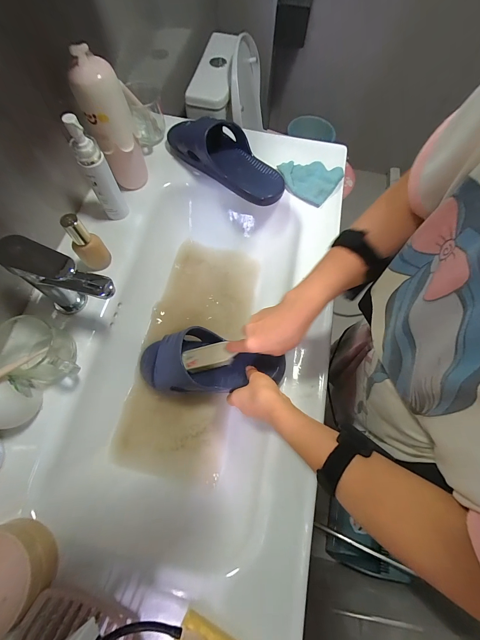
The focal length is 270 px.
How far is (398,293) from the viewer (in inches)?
12.21

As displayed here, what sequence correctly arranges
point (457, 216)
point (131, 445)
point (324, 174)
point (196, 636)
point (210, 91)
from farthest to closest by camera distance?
point (210, 91) > point (324, 174) > point (131, 445) > point (196, 636) > point (457, 216)

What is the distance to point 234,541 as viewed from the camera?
370 mm

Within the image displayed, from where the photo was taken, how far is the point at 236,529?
1.241 ft

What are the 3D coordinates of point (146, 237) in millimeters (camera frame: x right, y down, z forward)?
(-202, -179, 590)

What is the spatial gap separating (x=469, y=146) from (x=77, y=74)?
0.489 m

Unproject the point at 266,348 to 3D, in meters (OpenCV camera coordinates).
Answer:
(0.037, 0.040, 0.378)

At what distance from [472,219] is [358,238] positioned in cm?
11.0

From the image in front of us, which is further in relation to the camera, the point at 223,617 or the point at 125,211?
the point at 125,211

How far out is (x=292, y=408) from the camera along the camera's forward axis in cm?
34.4

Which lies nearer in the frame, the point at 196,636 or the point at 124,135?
the point at 196,636

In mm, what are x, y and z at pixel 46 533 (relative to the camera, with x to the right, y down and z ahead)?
(-240, 265, 338)

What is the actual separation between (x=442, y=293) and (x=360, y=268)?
3.96 inches

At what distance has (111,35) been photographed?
2.571ft

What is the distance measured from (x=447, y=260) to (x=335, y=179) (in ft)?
1.333

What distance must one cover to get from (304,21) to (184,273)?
129.9cm

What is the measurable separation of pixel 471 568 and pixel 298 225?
54.8 centimetres

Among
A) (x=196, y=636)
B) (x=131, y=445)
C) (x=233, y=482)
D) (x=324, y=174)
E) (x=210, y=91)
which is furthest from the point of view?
(x=210, y=91)

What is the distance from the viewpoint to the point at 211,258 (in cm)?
64.2

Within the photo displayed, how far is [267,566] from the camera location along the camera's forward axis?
0.347m

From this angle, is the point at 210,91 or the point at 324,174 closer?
the point at 324,174

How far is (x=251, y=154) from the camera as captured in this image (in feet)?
1.857

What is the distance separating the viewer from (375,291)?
0.347m
